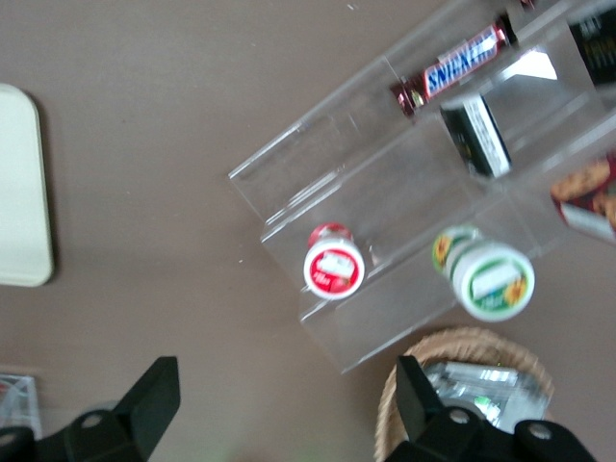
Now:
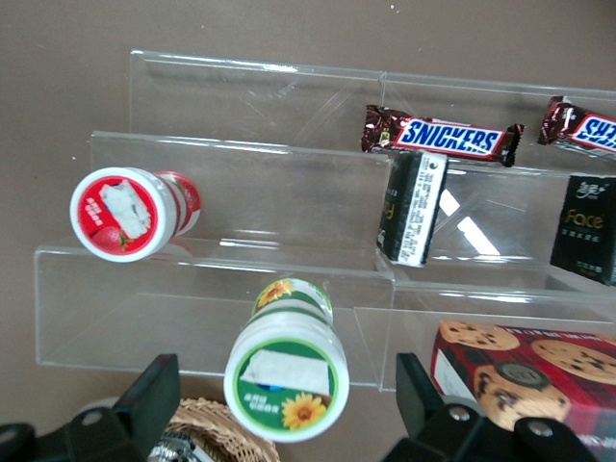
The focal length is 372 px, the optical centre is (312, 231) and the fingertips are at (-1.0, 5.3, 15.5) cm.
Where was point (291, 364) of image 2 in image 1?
[492, 274]
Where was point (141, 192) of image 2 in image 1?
[336, 250]
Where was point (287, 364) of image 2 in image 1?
[490, 276]
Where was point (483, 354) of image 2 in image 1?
[591, 192]
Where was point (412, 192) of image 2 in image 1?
[474, 132]
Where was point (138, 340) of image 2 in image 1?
[381, 325]
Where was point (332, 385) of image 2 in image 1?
[520, 268]
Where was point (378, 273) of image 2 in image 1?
[490, 192]
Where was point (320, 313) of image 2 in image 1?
[479, 240]
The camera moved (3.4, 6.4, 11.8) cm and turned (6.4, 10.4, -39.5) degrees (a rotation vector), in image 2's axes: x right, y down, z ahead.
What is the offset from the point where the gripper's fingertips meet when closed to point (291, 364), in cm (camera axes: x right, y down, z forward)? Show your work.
In image 1: (492, 274)
Lens distortion: small
Corrected for the turn = (492, 274) rotated by (-6.4, -10.4, 39.5) degrees = (345, 392)
Disparity in x = 345 − 291 = 54 px
Pixels from centre = 345 − 312 = 33 px
Depth = (focal length × move right − pixels from centre × move ahead) / disparity = (372 × 3.4 − 33 × 11.8) / 54 = (1264.8 − 389.4) / 54 = 875.4 / 54 = 16.2 cm
Right of the camera = (x − centre x) × depth / focal length = (291 − 312) × 16.2 / 372 = -0.9 cm
Down from the camera = (y − centre y) × depth / focal length = (364 − 231) × 16.2 / 372 = 5.8 cm
From the fingertips = (right, down, depth) − fingertips = (-0.9, 5.8, 16.2) − (-1.0, 5.3, 15.5) = (0.1, 0.5, 0.7) cm
Between the fingers? maybe
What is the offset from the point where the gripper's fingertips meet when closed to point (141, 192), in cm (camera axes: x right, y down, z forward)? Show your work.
In image 1: (336, 250)
Lens distortion: small
Corrected for the turn = (336, 250) rotated by (-6.4, -10.4, 39.5) degrees = (241, 278)
Disparity in x = 241 − 141 = 100 px
Pixels from centre = 241 − 312 = -71 px
Depth = (focal length × move right − pixels from centre × move ahead) / disparity = (372 × 3.4 − (-71) × 11.8) / 100 = (1264.8 − (-837.8)) / 100 = 2102.6 / 100 = 21.0 cm
Right of the camera = (x − centre x) × depth / focal length = (141 − 312) × 21.0 / 372 = -9.7 cm
Down from the camera = (y − centre y) × depth / focal length = (192 − 231) × 21.0 / 372 = -2.2 cm
From the fingertips = (right, down, depth) − fingertips = (-9.7, -2.2, 21.0) − (-1.0, 5.3, 15.5) = (-8.7, -7.5, 5.5) cm
Between the fingers? no
